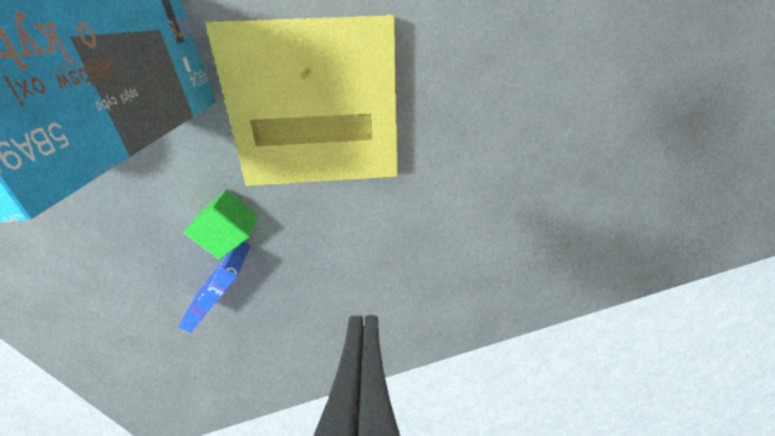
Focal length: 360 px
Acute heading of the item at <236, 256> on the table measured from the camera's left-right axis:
49°
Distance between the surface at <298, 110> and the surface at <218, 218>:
116 mm
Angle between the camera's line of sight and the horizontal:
60°
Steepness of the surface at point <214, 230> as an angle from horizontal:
0°
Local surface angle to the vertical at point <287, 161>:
90°
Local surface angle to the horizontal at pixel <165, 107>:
90°
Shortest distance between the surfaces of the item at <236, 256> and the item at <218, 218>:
5 mm
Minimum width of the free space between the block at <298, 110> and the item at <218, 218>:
29 mm
